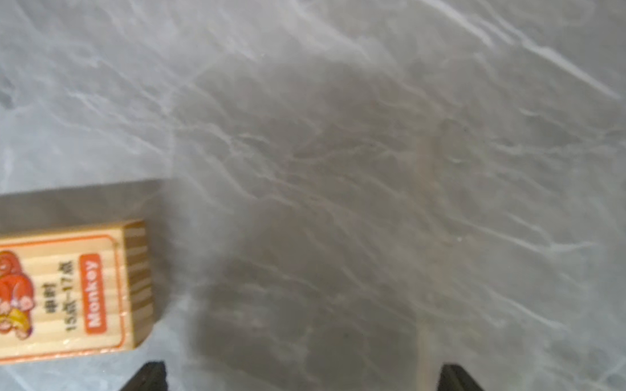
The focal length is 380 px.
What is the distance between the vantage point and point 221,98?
108 millimetres

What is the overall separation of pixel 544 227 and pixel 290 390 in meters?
0.087

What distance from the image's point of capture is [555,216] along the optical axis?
116 millimetres

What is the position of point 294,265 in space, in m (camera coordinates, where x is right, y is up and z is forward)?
(-0.006, -0.018, 0.112)

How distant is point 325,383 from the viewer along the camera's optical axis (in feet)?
0.377

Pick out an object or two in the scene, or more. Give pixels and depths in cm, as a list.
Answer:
- wooden monkey block (15, 300): 9.5 cm

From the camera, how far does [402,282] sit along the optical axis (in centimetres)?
11.4

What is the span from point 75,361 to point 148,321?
26 mm

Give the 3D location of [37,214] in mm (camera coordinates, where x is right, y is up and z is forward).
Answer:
(-78, -5, 108)

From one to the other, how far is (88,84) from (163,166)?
1.20 inches

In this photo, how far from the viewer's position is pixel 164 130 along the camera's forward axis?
108 millimetres

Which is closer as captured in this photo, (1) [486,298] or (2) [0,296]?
(2) [0,296]

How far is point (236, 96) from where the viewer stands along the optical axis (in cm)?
10.9

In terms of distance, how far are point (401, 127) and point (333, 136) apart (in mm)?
20

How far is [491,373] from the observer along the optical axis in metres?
0.117

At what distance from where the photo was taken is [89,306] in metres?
0.096
